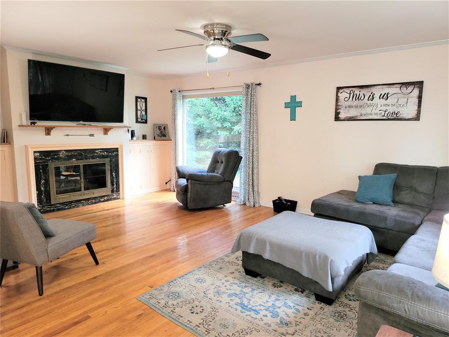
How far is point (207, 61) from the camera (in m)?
3.596
